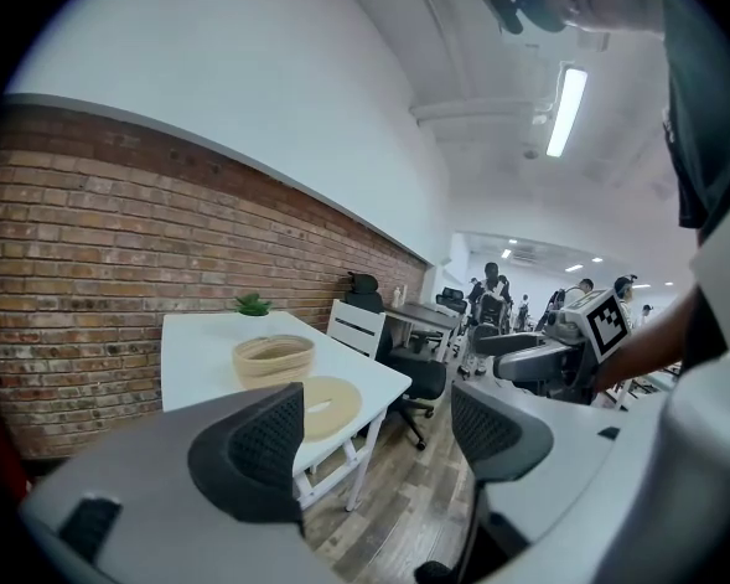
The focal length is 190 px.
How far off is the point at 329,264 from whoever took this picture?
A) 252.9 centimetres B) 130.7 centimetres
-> B)
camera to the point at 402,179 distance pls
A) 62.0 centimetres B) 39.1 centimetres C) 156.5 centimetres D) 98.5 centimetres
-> C)
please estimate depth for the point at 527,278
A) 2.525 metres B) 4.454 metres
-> B)
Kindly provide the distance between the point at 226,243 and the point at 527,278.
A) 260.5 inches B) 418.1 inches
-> A)
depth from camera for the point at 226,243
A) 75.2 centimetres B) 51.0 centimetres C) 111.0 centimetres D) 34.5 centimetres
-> A)
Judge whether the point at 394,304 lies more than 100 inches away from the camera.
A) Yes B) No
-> B)
